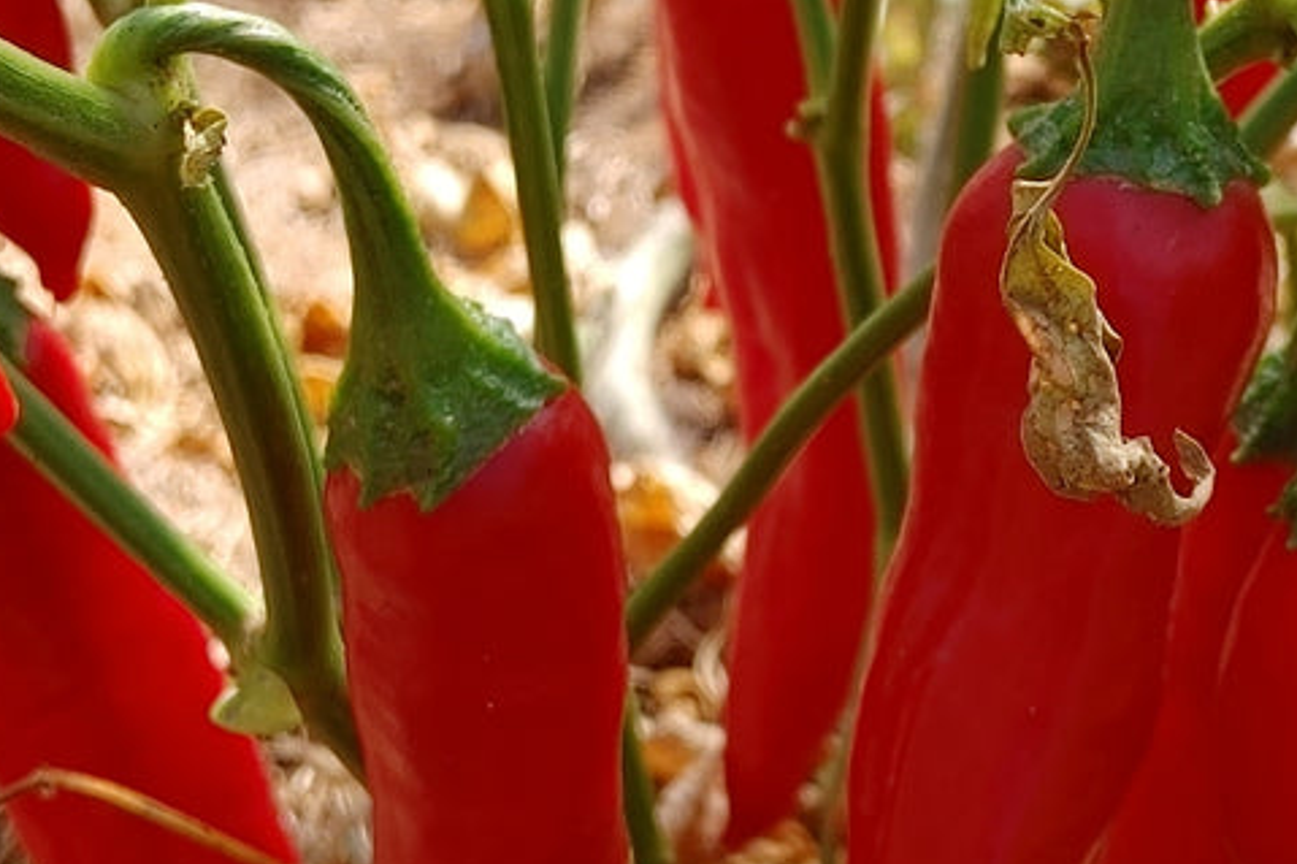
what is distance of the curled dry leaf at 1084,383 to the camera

The curled dry leaf at 1084,383 sits about 33.6 cm away.

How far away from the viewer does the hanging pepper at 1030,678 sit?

It's roughly 38.9 cm from the lens.

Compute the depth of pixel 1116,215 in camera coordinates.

It's about 36.9 cm away.

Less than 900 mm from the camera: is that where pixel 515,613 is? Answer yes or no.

Yes.

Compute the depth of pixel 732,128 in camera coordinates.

Roughly 51.7 cm.

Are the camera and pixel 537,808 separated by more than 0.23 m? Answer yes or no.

Yes.

